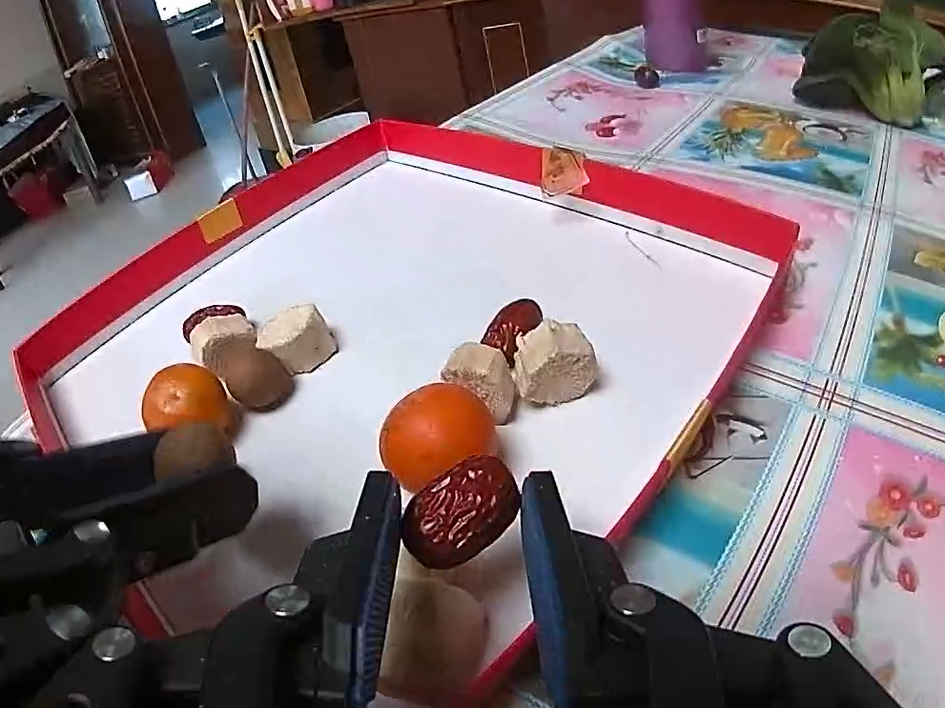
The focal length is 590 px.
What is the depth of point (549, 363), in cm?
18.0
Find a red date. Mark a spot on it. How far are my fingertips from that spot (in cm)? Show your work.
Where the fingertips would meet: pixel (464, 497), depth ~ 12.9 cm
Red date: pixel (462, 512), depth ~ 12.0 cm
Forward = object depth - fingertip depth = 12.0 - 12.9 = -0.9 cm
Right of the fingertips ~ 0.0 cm
Down from the fingertips ~ 0.1 cm
Straight-line distance = sqrt(forward**2 + right**2 + down**2) = sqrt((-0.9)**2 + 0.0**2 + 0.1**2) = 0.9 cm
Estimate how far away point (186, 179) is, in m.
2.95
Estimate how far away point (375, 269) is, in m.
0.28
